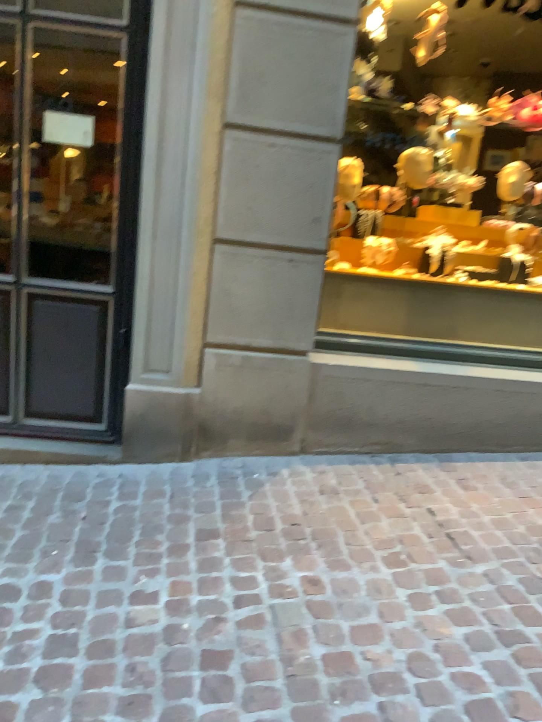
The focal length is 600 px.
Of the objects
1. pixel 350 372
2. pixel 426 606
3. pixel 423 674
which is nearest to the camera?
pixel 423 674

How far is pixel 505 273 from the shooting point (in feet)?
10.9

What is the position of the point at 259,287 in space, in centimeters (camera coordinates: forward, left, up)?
(277, 5, 30)

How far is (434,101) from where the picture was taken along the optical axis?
314 cm

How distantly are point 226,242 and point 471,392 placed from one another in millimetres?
1412

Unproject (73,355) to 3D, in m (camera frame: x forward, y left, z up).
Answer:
(2.85, 0.93, -0.01)

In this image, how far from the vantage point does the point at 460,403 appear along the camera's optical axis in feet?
9.86

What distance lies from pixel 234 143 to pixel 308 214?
1.45 feet

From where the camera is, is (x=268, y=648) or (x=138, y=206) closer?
(x=268, y=648)

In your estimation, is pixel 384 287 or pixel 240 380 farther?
pixel 384 287

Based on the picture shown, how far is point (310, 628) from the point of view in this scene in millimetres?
1747

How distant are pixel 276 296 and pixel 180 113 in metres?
0.89

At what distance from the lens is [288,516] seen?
2381mm

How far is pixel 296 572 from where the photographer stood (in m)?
2.01

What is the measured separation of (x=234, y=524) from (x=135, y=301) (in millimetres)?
1080

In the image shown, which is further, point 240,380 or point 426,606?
point 240,380

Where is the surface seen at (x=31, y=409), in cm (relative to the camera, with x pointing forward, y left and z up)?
(288, 114, -27)

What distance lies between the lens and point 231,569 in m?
2.02

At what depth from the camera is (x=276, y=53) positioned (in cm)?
253

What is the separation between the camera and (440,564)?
2078 mm

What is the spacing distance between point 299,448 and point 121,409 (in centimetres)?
88

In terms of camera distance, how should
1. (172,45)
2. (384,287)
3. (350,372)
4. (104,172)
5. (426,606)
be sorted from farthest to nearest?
(384,287) > (350,372) > (104,172) > (172,45) > (426,606)

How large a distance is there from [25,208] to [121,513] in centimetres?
142
